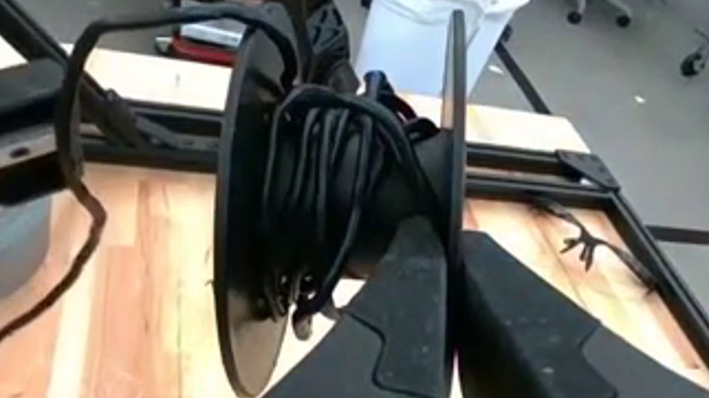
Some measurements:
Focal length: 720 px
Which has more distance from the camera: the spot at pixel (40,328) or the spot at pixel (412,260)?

The spot at pixel (40,328)

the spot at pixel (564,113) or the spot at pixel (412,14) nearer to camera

The spot at pixel (412,14)

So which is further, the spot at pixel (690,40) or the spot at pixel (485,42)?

The spot at pixel (690,40)

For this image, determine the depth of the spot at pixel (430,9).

Approximately 1.75 m

